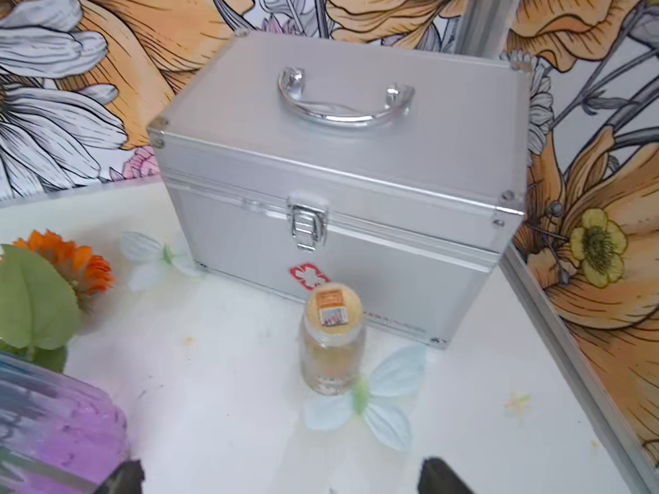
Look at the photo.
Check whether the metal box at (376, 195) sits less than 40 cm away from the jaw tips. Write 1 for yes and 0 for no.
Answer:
1
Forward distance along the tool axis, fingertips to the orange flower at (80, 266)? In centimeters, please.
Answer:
25.0 cm
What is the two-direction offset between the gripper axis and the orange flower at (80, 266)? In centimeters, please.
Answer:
left by 18.9 cm / down by 7.8 cm
